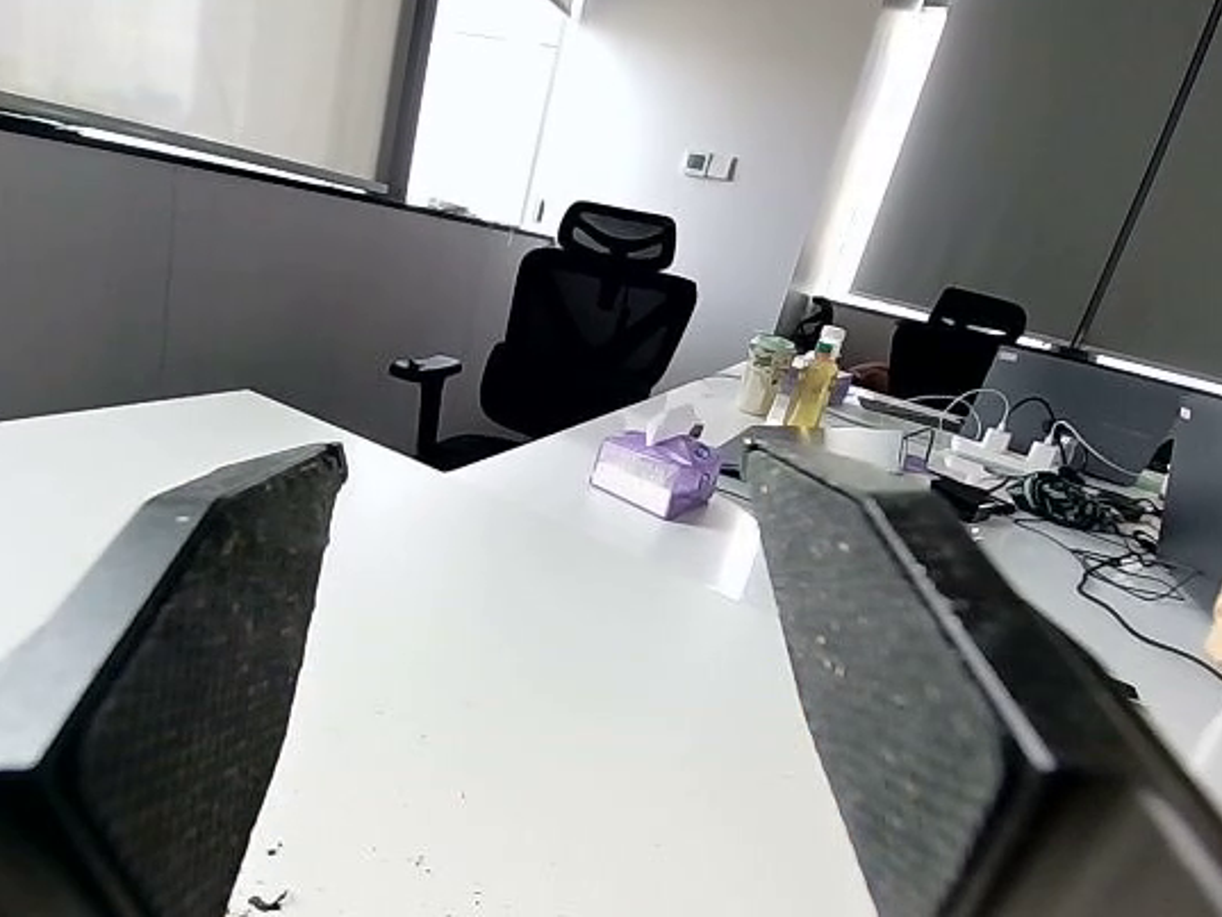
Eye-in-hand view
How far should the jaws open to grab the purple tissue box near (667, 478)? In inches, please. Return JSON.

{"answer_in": 3.1}

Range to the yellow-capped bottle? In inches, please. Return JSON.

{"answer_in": 46.4}

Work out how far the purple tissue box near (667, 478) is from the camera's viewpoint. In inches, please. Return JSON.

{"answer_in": 27.1}

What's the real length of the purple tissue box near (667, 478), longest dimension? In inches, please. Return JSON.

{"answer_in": 4.9}

